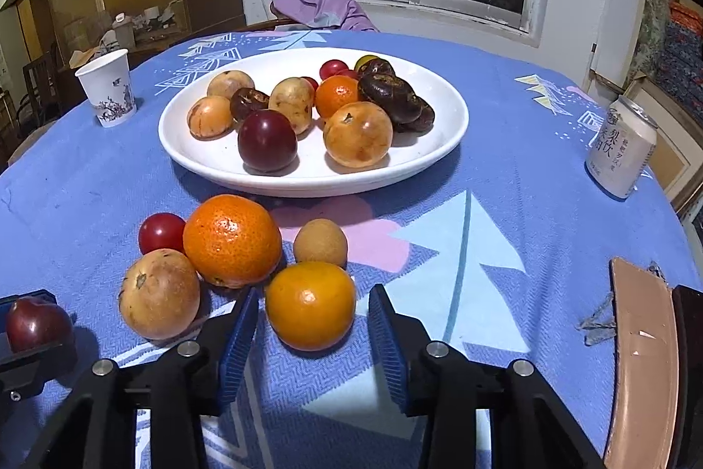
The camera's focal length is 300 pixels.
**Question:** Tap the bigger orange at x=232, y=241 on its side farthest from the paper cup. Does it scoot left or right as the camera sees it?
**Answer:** Left.

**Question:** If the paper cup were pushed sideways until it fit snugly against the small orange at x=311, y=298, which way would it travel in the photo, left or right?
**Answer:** Right.

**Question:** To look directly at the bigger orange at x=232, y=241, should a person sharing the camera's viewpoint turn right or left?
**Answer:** Left.

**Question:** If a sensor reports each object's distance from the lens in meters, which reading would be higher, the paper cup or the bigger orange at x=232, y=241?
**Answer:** The paper cup.

